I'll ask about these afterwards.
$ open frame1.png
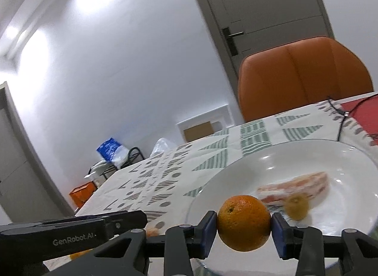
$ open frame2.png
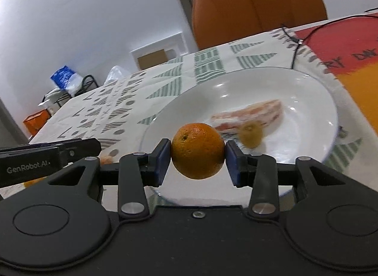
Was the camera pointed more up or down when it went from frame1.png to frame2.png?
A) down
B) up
A
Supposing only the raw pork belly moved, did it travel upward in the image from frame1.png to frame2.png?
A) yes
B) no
A
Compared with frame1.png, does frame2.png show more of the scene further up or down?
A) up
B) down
B
